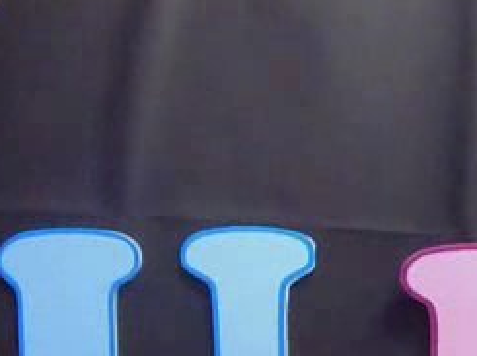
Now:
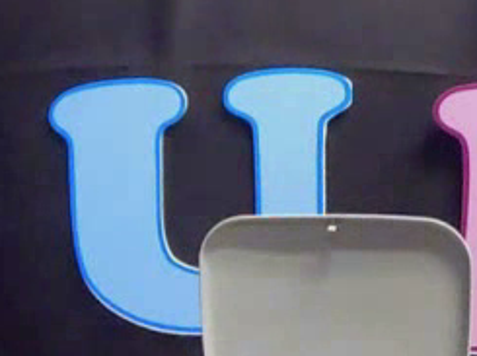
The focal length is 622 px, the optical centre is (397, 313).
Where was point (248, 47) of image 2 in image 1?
[207, 199]
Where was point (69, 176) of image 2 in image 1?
[18, 327]
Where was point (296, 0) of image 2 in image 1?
[257, 146]
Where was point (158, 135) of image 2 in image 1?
[112, 292]
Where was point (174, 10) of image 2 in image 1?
[130, 150]
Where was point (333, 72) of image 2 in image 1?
[296, 232]
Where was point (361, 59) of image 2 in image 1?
[326, 216]
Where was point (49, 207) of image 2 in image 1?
out of view
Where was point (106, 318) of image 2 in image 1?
out of view
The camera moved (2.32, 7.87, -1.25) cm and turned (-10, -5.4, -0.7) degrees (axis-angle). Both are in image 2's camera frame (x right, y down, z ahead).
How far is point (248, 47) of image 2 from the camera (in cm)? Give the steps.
In image 1: (207, 199)
Lens distortion: too large to triangulate
Estimated depth ≈ 57.3 cm
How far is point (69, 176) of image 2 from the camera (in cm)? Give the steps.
In image 1: (18, 327)
Lens distortion: too large to triangulate
Estimated depth ≈ 60.0 cm
